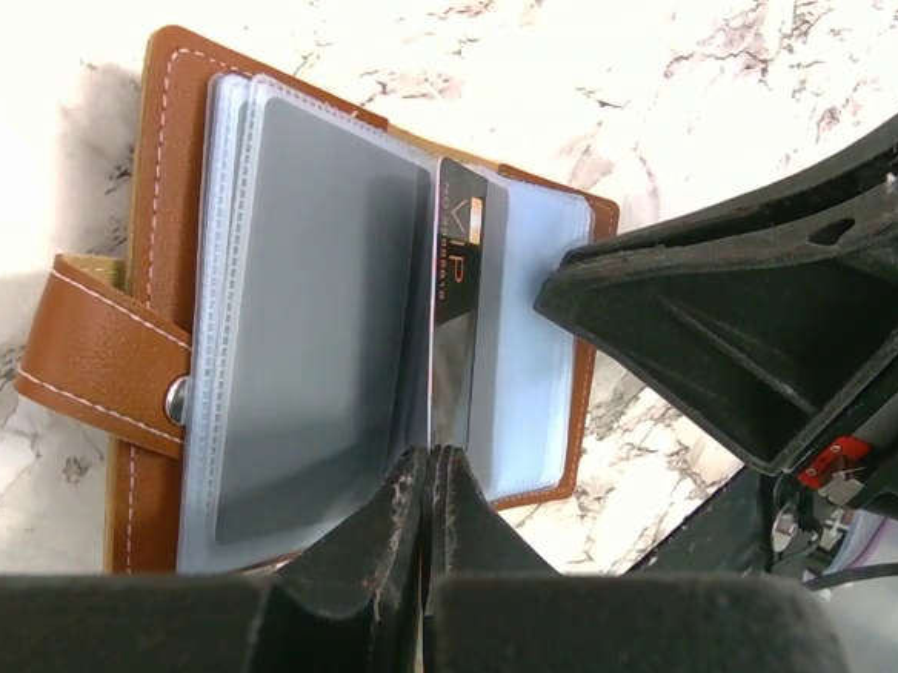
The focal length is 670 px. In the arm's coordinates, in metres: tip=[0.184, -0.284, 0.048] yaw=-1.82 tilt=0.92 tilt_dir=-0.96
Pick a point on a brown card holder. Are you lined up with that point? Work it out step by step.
Brown card holder: at (105, 360)
Where the gripper would land if it went straight down: (346, 423)
Gap right in the image ≈ -0.061 m
Gap up in the image ≈ 0.030 m
Image right, in the arm's axes = (cos(yaw), sin(yaw)) = (cos(-1.82), sin(-1.82)) = (-0.247, -0.969)
Image up, in the arm's axes = (-sin(yaw), cos(yaw)) = (0.969, -0.247)
Move = gap right · image right + gap up · image up = -0.061 · (-0.247, -0.969) + 0.030 · (0.969, -0.247) = (0.044, 0.052) m
Goal = tip + move = (0.184, -0.284) + (0.044, 0.052) = (0.228, -0.232) m
Distance to move = √(0.044² + 0.052²) = 0.068 m
Lined up (within 0.02 m)? 0.068 ≥ 0.02, so no
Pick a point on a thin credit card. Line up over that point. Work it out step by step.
Thin credit card: at (463, 188)
Where the gripper would land if it went straight down: (346, 423)
Gap right in the image ≈ 0.022 m
Gap up in the image ≈ 0.060 m
Image right, in the arm's axes = (cos(yaw), sin(yaw)) = (cos(-1.82), sin(-1.82)) = (-0.247, -0.969)
Image up, in the arm's axes = (-sin(yaw), cos(yaw)) = (0.969, -0.247)
Move = gap right · image right + gap up · image up = 0.022 · (-0.247, -0.969) + 0.060 · (0.969, -0.247) = (0.053, -0.036) m
Goal = tip + move = (0.184, -0.284) + (0.053, -0.036) = (0.237, -0.320) m
Distance to move = √(0.053² + (-0.036)²) = 0.064 m
Lined up already (within 0.02 m)? 0.064 ≥ 0.02, so no
